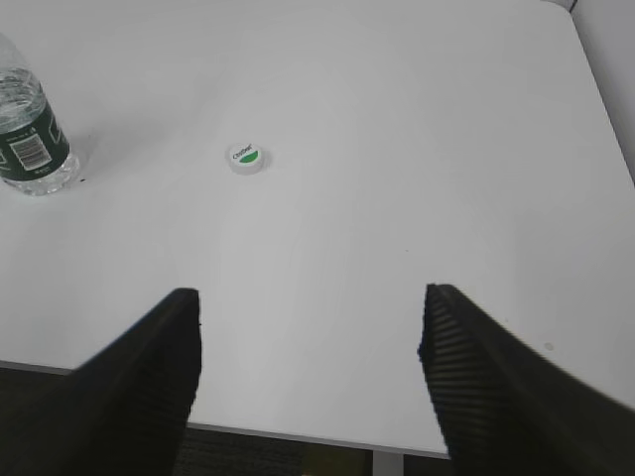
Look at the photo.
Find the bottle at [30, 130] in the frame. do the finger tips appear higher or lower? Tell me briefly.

In the frame, the finger tips appear lower than the bottle at [30, 130].

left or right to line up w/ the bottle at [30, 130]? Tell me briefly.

That's left.

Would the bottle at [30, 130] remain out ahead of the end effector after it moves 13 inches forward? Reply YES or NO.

NO

